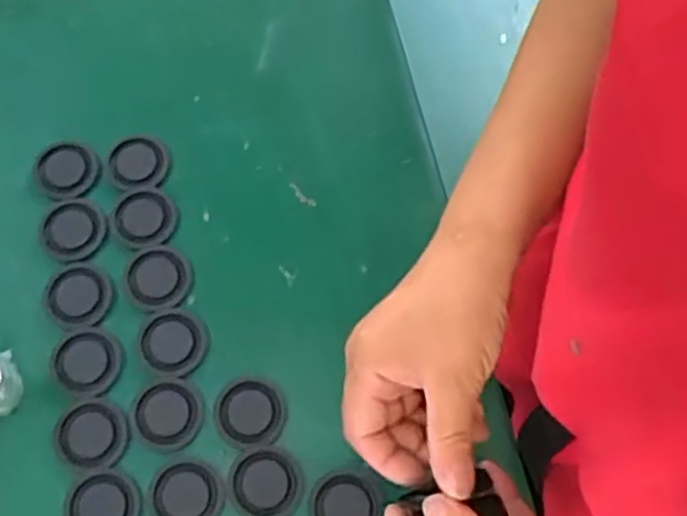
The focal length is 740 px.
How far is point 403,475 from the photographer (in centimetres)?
37.4

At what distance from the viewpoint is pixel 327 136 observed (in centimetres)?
55.1

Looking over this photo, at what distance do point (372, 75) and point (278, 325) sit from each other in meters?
0.210

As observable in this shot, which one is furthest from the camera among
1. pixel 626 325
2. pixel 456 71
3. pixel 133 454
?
pixel 456 71

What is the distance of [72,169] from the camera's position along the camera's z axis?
526 millimetres

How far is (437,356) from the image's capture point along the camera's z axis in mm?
357

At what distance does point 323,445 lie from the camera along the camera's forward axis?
47.0cm

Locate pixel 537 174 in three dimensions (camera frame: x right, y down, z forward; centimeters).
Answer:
(9.0, -3.9, 35.2)

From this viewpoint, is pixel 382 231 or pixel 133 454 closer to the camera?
pixel 133 454

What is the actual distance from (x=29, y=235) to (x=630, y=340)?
1.373 feet

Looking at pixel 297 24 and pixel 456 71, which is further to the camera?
pixel 456 71

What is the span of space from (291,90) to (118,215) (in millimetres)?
161

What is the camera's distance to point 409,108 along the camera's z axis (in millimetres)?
556

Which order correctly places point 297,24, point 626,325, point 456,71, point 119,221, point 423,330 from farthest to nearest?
point 456,71 > point 297,24 > point 119,221 > point 423,330 > point 626,325

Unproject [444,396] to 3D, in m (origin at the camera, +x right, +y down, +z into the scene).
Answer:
(0.048, 0.065, 0.355)

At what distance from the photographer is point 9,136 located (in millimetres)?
533

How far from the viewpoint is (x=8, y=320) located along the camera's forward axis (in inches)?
19.38

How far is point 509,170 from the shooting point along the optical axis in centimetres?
35.3

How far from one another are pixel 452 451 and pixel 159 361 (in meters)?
0.219

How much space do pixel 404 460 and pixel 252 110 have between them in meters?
0.295

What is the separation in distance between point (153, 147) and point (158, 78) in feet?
0.191

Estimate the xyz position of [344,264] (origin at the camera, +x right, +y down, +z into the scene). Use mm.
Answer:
(1, 4, 518)

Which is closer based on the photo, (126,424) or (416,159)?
(126,424)
